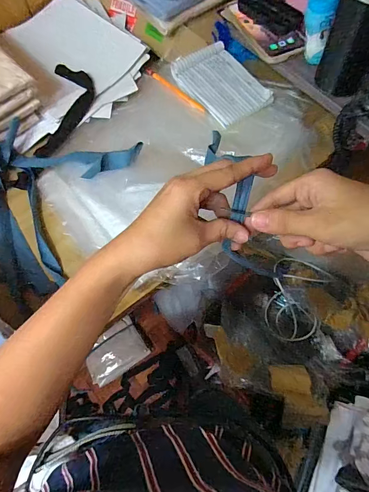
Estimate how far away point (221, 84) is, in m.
0.570
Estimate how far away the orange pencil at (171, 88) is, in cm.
58.1
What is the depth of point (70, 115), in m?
0.558
